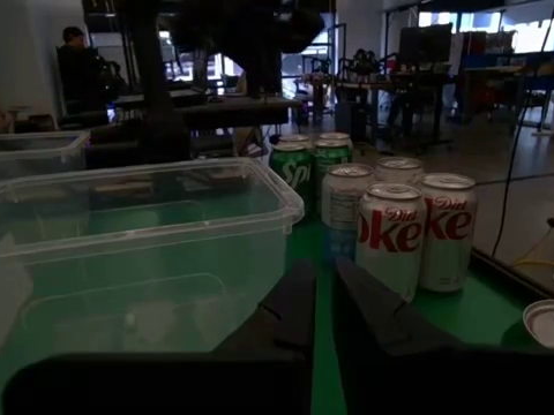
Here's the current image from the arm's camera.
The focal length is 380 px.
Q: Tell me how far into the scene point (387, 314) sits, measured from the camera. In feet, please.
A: Close to 0.2 feet.
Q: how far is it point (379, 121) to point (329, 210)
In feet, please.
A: Approximately 15.1 feet.
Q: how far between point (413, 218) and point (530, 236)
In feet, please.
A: 8.2 feet or so.
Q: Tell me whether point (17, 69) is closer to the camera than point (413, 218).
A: no
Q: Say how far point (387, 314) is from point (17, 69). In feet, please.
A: Best guess: 16.5 feet.
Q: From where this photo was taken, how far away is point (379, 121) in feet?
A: About 15.6 feet.
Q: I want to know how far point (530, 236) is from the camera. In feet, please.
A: Around 7.7 feet.
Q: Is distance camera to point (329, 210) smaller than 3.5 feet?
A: yes
